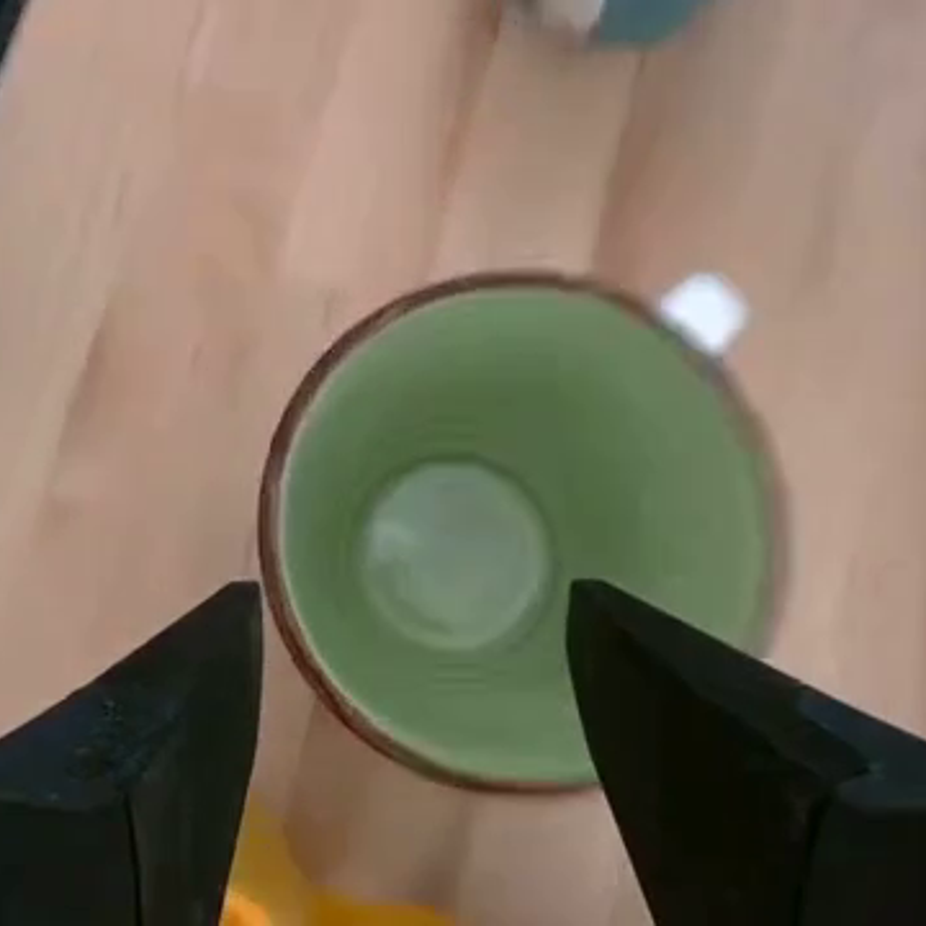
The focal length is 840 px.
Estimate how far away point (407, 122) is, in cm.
26.2
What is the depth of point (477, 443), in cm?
22.5
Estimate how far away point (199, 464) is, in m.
0.241
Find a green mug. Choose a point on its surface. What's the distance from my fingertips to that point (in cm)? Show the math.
Where the fingertips would meet: at (425, 610), depth ~ 10.9 cm
Green mug: at (520, 451), depth ~ 21.9 cm
Ahead = object depth - fingertip depth = 21.9 - 10.9 = 11.0 cm
Right of the fingertips ~ 3.6 cm
Down from the fingertips ~ -2.3 cm
Distance = sqrt(ahead**2 + right**2 + down**2) = sqrt(11.0**2 + 3.6**2 + (-2.3)**2) = 11.8 cm
